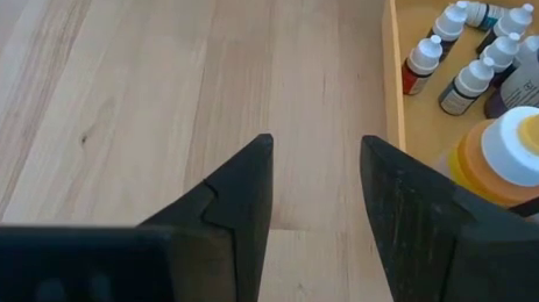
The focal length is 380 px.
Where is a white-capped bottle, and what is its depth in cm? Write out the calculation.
Location: (467, 86)
Edge pixels: (444, 111), (492, 60)
Apparent size = √((492 − 444)² + (111 − 60)²) = 70 px
Real size ≈ 4.2 cm
Distance from the camera = focal length × real size / apparent size = 380 × 4.2 / 70 = 22.8 cm
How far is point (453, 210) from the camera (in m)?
0.066
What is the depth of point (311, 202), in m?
0.213
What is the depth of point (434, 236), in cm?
6.8
